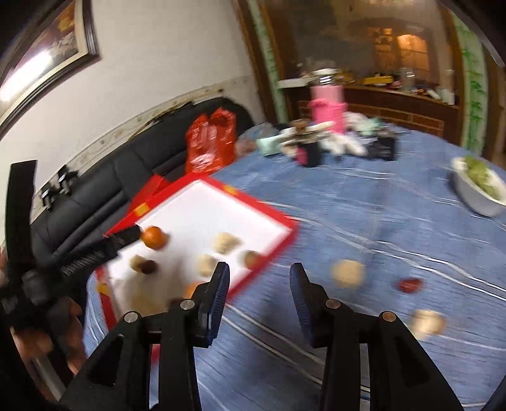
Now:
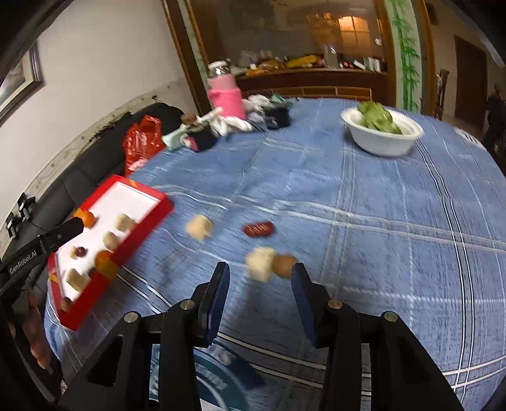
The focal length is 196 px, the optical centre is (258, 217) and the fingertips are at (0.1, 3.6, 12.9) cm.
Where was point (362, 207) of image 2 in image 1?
[479, 271]
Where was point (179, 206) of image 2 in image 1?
[303, 237]
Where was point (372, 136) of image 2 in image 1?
[477, 195]
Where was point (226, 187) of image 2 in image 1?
[357, 223]
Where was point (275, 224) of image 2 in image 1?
[424, 281]
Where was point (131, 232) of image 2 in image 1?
[252, 267]
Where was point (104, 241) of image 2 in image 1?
[199, 265]
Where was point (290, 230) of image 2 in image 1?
[434, 289]
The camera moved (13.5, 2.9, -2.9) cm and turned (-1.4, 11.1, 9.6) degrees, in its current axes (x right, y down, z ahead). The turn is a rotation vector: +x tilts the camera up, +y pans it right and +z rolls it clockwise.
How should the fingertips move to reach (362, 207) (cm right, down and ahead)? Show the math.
In image 1: (479, 271)
Lens distortion: too large to triangulate
Estimated depth ≈ 20.0 cm
Right of the camera ≈ 11.9 cm
Down from the camera ≈ -1.2 cm
Offset = (right, down, depth) - fingertips = (11.9, -1.2, 20.0) - (0.1, 3.6, 12.9) = (11.8, -4.8, 7.1) cm
Between the fingers? no
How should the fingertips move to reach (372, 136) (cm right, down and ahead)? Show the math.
In image 1: (477, 195)
Lens distortion: too large to triangulate
Estimated depth ≈ 23.8 cm
Right of the camera ≈ 17.1 cm
Down from the camera ≈ -12.1 cm
Offset = (right, down, depth) - fingertips = (17.1, -12.1, 23.8) - (0.1, 3.6, 12.9) = (17.0, -15.7, 10.9) cm
Between the fingers? no
